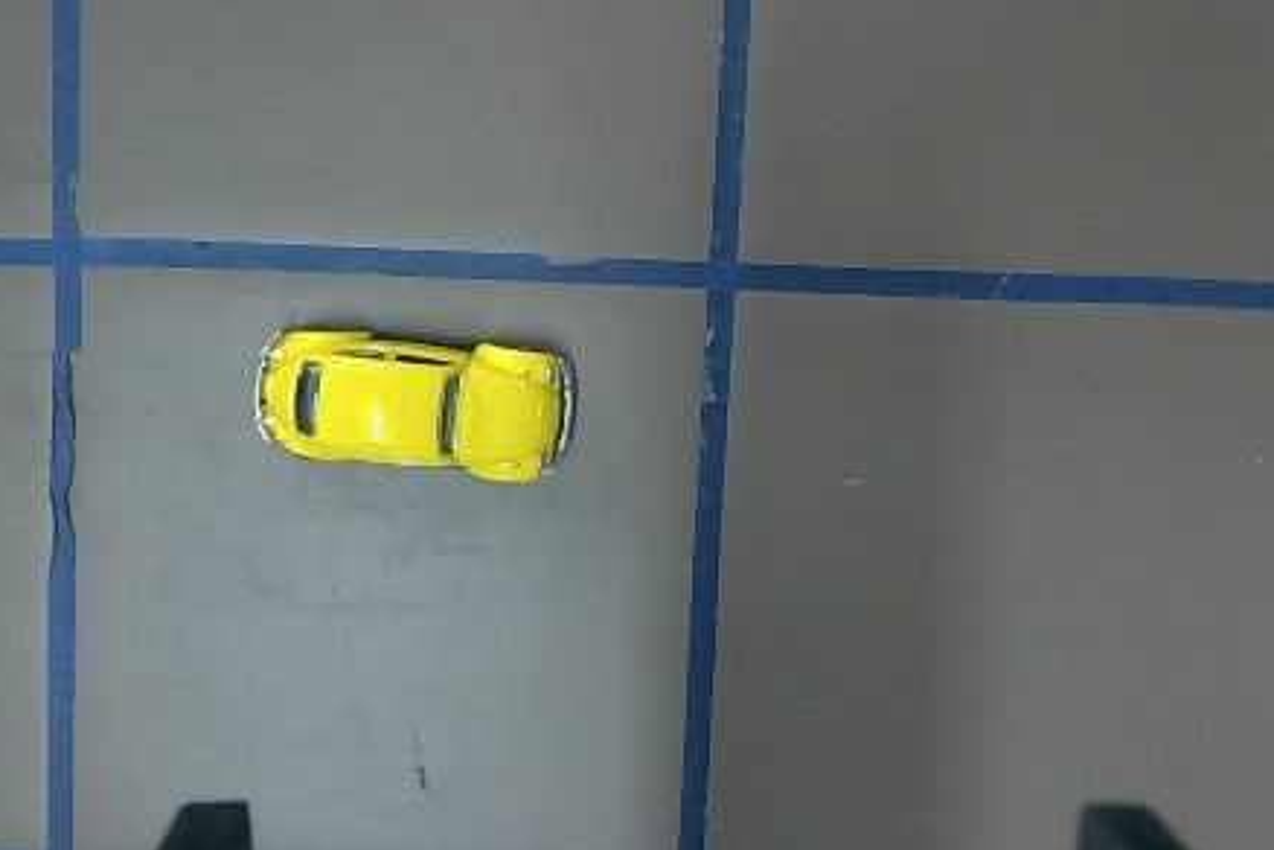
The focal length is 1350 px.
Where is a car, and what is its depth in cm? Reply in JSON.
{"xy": [344, 397], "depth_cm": 46.1}
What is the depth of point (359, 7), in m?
0.486
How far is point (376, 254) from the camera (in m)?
0.495
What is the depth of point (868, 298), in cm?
49.0
